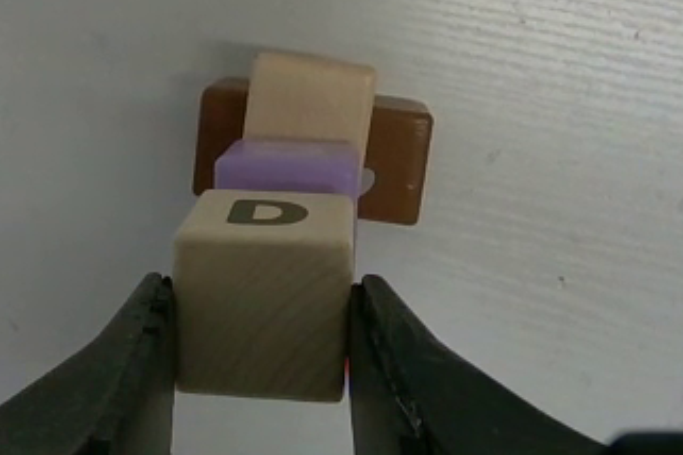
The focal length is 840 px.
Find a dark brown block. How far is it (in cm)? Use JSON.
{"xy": [403, 124], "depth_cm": 21.1}
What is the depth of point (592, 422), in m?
0.25
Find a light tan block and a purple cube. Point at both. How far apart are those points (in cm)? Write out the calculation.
Light tan block: at (260, 256), depth ≈ 13.8 cm
Purple cube: at (303, 166), depth ≈ 17.1 cm
Gap in the image plane ≈ 1.7 cm
Depth gap = 17.1 - 13.8 = 3.3 cm
Straight-line distance = √(gap in the image plane² + depth gap²) = √(1.7² + 3.3²) = 3.7 cm
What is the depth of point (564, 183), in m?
0.24
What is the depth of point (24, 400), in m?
0.09
